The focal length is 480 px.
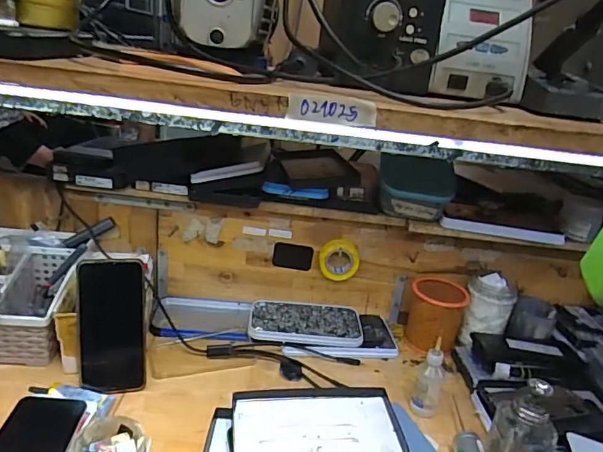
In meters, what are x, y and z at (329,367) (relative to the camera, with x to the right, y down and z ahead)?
(0.041, 0.208, 0.706)

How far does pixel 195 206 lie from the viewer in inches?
30.20

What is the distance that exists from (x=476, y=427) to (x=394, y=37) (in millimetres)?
502

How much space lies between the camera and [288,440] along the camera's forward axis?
0.534 metres

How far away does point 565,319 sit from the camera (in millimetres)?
794

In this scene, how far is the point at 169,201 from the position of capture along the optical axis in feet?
2.446

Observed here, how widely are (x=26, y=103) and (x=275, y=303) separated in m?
0.489

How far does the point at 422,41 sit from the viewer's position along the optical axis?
1.656 feet

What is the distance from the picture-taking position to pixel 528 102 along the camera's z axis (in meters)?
0.524

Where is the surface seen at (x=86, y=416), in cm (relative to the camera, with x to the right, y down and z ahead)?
(-23.1, 20.5, 51.7)

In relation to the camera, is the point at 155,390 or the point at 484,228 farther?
the point at 484,228

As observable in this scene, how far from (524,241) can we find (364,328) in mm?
285

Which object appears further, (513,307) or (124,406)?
(513,307)

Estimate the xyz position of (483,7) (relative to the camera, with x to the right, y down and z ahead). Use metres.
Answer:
(0.198, -0.238, 0.527)

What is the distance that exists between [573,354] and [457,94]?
18.81 inches

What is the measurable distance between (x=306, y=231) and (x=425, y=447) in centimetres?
36.1

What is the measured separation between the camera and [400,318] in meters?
0.838

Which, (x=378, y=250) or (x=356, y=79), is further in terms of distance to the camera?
(x=378, y=250)

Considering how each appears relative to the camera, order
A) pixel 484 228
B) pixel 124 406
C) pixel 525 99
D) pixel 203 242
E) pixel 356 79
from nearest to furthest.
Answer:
1. pixel 356 79
2. pixel 525 99
3. pixel 124 406
4. pixel 484 228
5. pixel 203 242

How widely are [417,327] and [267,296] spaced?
0.253 m

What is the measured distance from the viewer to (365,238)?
0.793 m

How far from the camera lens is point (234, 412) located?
1.827ft

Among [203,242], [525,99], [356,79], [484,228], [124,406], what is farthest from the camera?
[203,242]
